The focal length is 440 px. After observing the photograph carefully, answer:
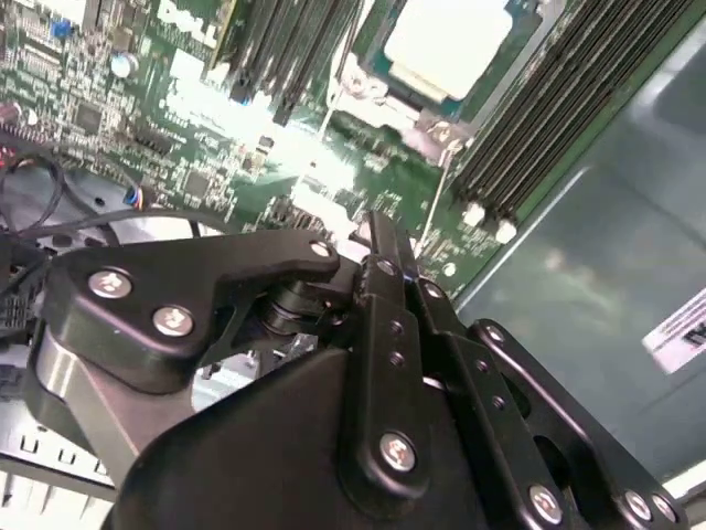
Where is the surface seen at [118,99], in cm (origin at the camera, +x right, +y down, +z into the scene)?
(-11.2, -7.8, 20.8)

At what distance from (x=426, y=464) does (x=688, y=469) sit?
0.307 ft

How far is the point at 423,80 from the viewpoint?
0.638 feet

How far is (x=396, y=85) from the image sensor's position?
19.8 centimetres

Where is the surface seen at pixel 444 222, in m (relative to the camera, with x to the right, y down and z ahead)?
(0.051, -0.022, 0.241)

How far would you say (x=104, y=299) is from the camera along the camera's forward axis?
0.07 metres

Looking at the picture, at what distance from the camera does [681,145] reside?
6.70 inches

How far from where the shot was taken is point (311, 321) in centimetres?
11.2

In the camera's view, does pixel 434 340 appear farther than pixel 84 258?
Yes

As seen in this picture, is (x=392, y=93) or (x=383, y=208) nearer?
(x=392, y=93)

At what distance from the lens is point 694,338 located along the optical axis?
0.13 metres

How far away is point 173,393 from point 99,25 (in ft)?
0.64

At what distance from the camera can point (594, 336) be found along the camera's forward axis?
16.8 cm

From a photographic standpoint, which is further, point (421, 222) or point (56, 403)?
point (421, 222)

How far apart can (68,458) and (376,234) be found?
0.694ft

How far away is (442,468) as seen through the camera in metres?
0.07

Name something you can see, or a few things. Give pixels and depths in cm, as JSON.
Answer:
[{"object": "cpu", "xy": [446, 44], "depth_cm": 18.5}, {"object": "thin socket lever", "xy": [439, 192], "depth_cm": 22.9}]

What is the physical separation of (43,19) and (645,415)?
0.28m
